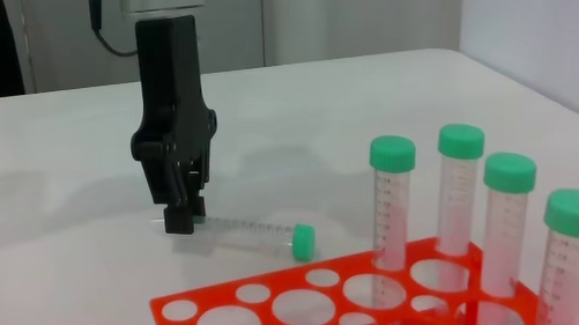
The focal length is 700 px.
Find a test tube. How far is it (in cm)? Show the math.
Location: (461, 142)
Edges: (459, 256), (461, 125)
Span in the image = sqrt((461 - 459)^2 + (256 - 125)^2) = 131 px
Physical span: about 7.3 cm
Distance = focal length * physical span / span in the image = 700 * 7.3 / 131 = 39.0 cm
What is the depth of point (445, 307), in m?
0.372
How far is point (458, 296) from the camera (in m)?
0.366
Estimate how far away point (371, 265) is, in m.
0.386
